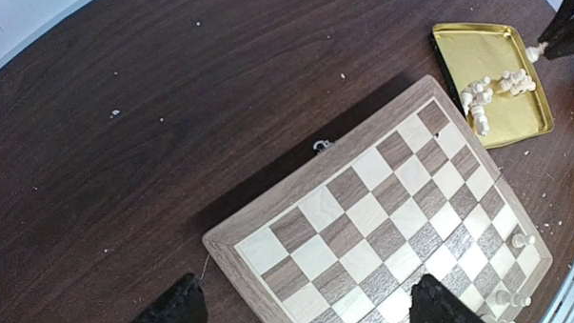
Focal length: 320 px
Query: left/right + up/down from the gripper axis to the gold tray at (475, 50)
Result: Right 23.5 cm, up 2.0 cm.
Query: fingertips to the board at (405, 201), forward component along the tool axis only?
Result: About 17.1 cm.
Query: What distance separates the pawn at (520, 241) from the camera?
Result: About 28.8 cm.
